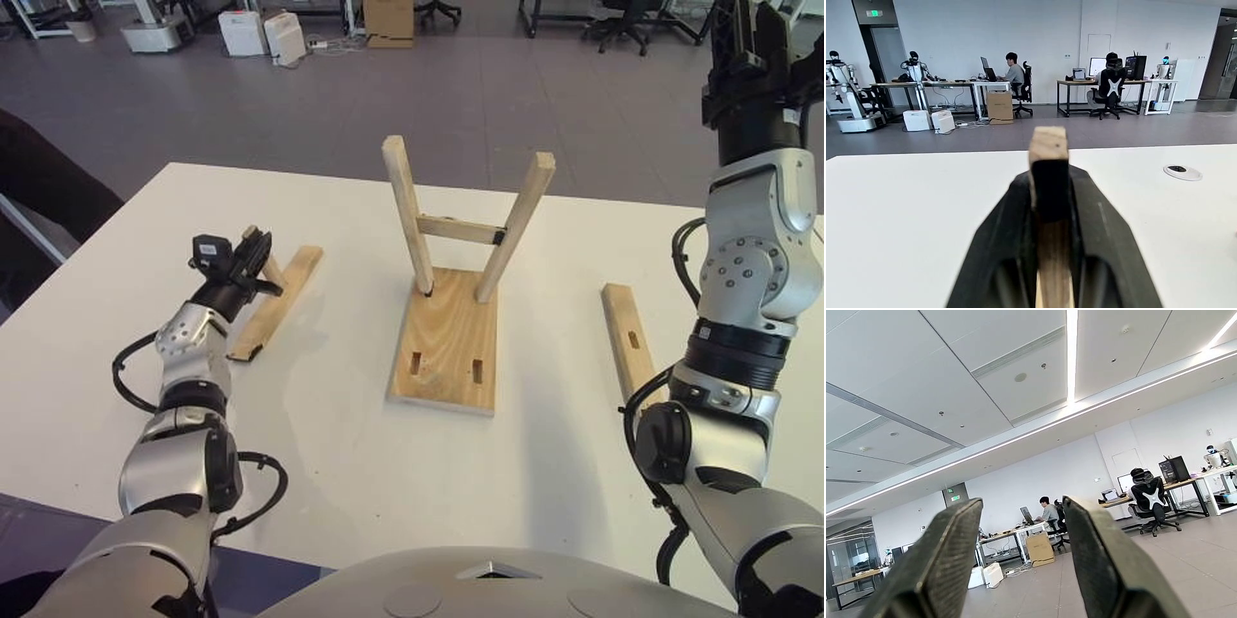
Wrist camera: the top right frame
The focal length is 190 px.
Q1. Tell me the distance from the viewpoint to the spot at pixel (1188, 179). (in inches) Return JSON.
A1. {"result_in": 12.3}

Q2. Now find how far the spot at pixel (1033, 214) is from the spot at pixel (1053, 288). (in inches) Return JSON.
A2. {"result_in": 1.6}

Q3. For this image, determine the depth of the spot at pixel (1053, 288). (in inches) Return JSON.
A3. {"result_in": 3.4}

Q4. The spot at pixel (1033, 214) — depth? (in inches) Return JSON.
A4. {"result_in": 2.8}

Q5. Camera distance of the spot at pixel (1191, 235)? (in inches) Return JSON.
A5. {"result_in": 8.3}

Q6. Kindly provide the distance between the spot at pixel (966, 257) and the spot at pixel (1188, 179). (in inches) Return JSON.
A6. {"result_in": 14.2}

